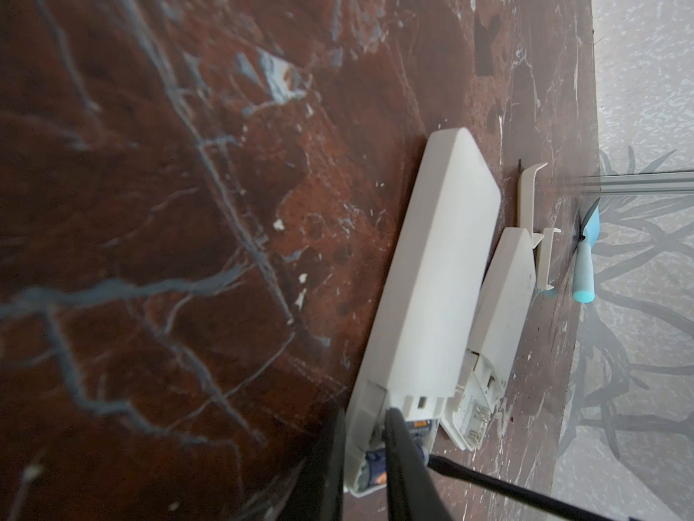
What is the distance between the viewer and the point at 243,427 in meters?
0.07

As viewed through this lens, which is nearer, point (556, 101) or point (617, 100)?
point (556, 101)

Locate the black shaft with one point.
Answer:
(489, 482)

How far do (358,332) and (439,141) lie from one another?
73mm

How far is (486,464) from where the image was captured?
0.732 ft

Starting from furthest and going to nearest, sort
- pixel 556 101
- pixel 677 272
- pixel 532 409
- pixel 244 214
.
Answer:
pixel 677 272, pixel 532 409, pixel 556 101, pixel 244 214

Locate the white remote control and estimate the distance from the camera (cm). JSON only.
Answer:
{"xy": [436, 289], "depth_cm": 10.6}

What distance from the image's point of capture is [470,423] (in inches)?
6.44

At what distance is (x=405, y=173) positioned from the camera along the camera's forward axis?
11.1 centimetres

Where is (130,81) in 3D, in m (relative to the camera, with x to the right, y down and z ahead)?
(-0.037, -0.029, 0.053)

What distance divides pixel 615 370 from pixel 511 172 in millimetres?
634

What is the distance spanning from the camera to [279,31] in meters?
0.07

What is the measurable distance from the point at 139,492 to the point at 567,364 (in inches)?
26.16

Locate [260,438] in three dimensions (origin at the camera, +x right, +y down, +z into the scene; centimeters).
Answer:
(-2.3, 4.4, 7.9)

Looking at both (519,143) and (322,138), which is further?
(519,143)

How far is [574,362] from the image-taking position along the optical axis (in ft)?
2.01

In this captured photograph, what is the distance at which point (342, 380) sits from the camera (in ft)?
0.32

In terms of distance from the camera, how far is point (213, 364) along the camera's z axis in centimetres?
6.8
